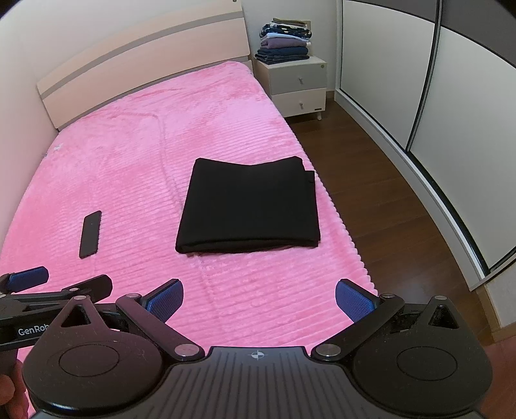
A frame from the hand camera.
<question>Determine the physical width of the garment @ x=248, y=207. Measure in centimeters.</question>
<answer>roughly 33.2 cm</answer>
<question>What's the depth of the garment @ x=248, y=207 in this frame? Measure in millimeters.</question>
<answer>roughly 574 mm</answer>
